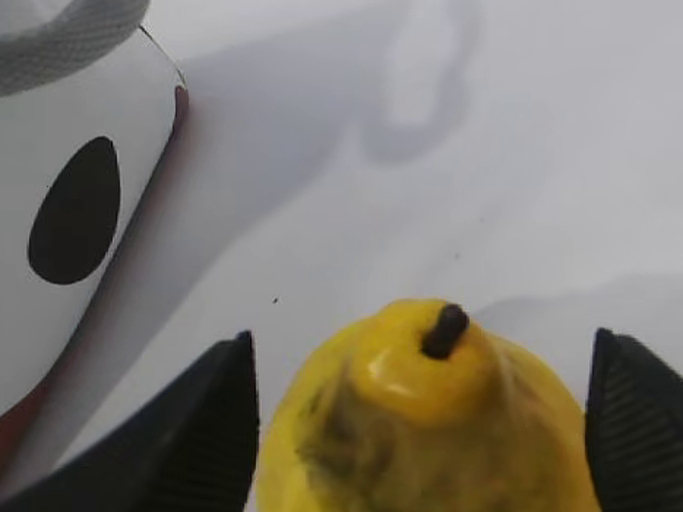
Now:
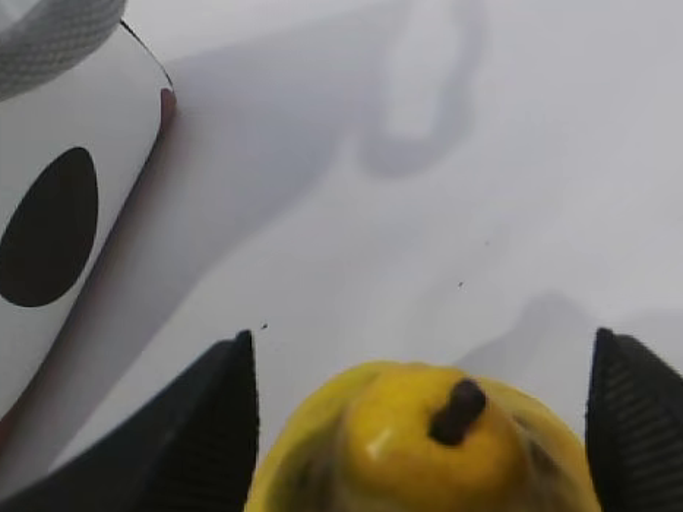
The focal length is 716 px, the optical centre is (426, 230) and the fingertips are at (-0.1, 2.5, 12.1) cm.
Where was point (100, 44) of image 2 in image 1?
[128, 33]
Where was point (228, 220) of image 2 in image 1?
[240, 206]
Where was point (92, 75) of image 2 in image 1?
[112, 71]
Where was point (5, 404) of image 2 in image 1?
[31, 383]
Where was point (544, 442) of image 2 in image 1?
[527, 375]
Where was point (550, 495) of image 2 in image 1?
[530, 411]
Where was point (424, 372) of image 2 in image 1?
[417, 302]
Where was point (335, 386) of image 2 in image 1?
[340, 337]
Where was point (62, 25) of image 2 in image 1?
[97, 16]
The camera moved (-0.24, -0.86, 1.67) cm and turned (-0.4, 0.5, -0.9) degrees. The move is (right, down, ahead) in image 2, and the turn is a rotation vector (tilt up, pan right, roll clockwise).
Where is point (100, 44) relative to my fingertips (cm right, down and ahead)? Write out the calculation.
Match in image 1: (128, 33)
Lens distortion: small
With the camera's turn undone = (128, 33) rotated by (0.4, -0.5, 0.9) degrees = (123, 22)
Disparity in x = 123 - 100 = 23 px
Pixels from centre = 123 - 426 = -303 px
Depth = (focal length · move right - pixels from centre · move ahead) / disparity = (716 · (-0.24) - (-303) · 1.67) / 23 = (-171.84 - (-506.01)) / 23 = 334.17 / 23 = 14.5 cm
Right of the camera = (x - centre x) · depth / focal length = (100 - 426) · 14.5 / 716 = -6.6 cm
Down from the camera = (y - centre y) · depth / focal length = (44 - 230) · 14.5 / 716 = -3.8 cm
Offset = (right, down, depth) - fingertips = (-6.6, -3.8, 14.5) - (-0.1, 2.5, 12.1) = (-6.5, -6.3, 2.4) cm
Between the fingers? no
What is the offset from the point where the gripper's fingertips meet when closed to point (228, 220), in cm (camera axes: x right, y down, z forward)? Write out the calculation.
Match in image 1: (240, 206)
Lens distortion: small
With the camera's turn undone = (240, 206) rotated by (0.4, -0.5, 0.9) degrees = (234, 198)
Disparity in y = 198 - 220 = -22 px
Pixels from centre = 198 - 230 = -32 px
Depth = (focal length · move down - pixels from centre · move ahead) / disparity = (716 · (-0.86) - (-32) · 1.67) / (-22) = (-615.76 - (-53.44)) / (-22) = -562.32 / (-22) = 25.6 cm
Right of the camera = (x - centre x) · depth / focal length = (228 - 426) · 25.6 / 716 = -7.1 cm
Down from the camera = (y - centre y) · depth / focal length = (220 - 230) · 25.6 / 716 = -0.4 cm
Offset = (right, down, depth) - fingertips = (-7.1, -0.4, 25.6) - (-0.1, 2.5, 12.1) = (-7.0, -2.9, 13.5) cm
Between the fingers? no
